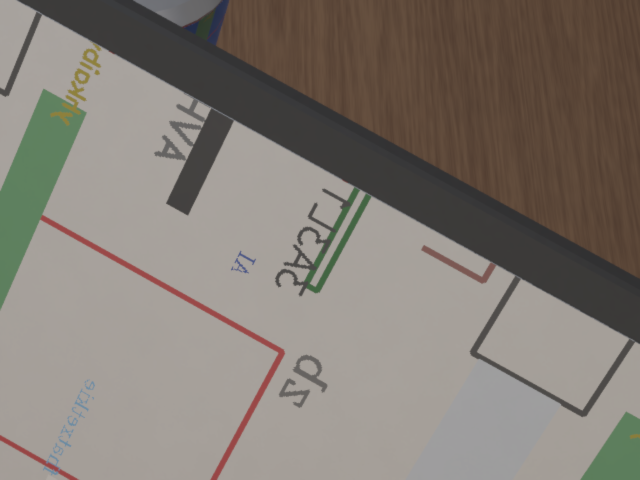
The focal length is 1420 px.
**Question:** I want to know how far the surface at (509, 197) is from the surface at (625, 238). Use centimeters.
**Answer:** I'd say 4.6 centimeters.

**Question:** depth of the surface at (625, 238)
Use centimeters.
**Answer:** Estimated at 51.9 centimeters.

**Question:** Estimate the distance from the camera to the surface at (480, 175). Use centimeters.
**Answer:** Close to 51.7 centimeters.

**Question:** Between the surface at (226, 387) and the surface at (509, 197), how much farther out is the latter? Use centimeters.
**Answer:** That's about 22.6 centimeters.

**Question:** Camera-to-surface at (15, 385) range? Use centimeters.
**Answer:** That's 30.1 centimeters.

